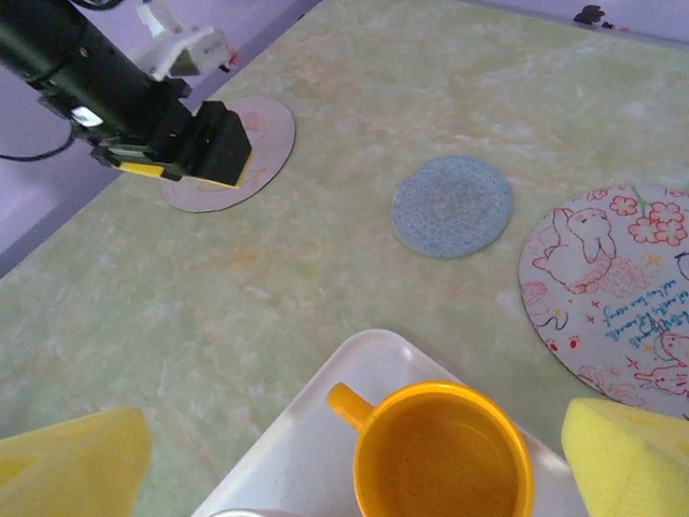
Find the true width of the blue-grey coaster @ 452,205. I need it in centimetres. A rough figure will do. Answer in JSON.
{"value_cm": 10}

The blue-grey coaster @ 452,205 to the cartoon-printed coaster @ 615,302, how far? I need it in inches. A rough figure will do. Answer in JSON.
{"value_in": 6}

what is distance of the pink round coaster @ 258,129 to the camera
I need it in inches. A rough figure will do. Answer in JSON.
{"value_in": 20}

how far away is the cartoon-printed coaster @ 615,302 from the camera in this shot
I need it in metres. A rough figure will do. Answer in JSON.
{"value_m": 0.30}

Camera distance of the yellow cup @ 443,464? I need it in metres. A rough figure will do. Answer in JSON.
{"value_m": 0.27}

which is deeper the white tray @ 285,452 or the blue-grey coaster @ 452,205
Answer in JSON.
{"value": "blue-grey coaster"}

